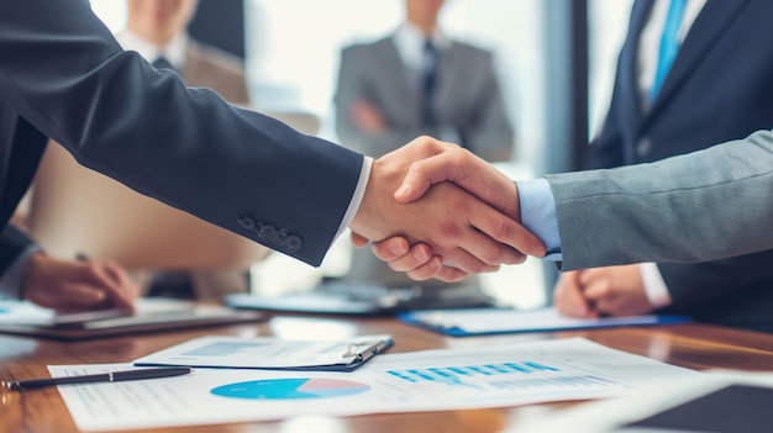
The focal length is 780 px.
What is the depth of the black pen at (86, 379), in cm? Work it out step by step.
Opposite edges: (5, 386), (191, 370)
Real size across the view ≈ 19.2 cm
Size in the image = √((191 - 5)² + (386 - 370)²) = 187 px
Distance from the camera = focal length × real size / size in the image = 780 × 19.2 / 187 = 80.1 cm
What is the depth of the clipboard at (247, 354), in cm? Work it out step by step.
Opposite edges: (152, 354), (381, 352)
Real size across the view ≈ 28.1 cm
Size in the image = √((381 - 152)² + (354 - 352)²) = 229 px
Distance from the camera = focal length × real size / size in the image = 780 × 28.1 / 229 = 95.7 cm
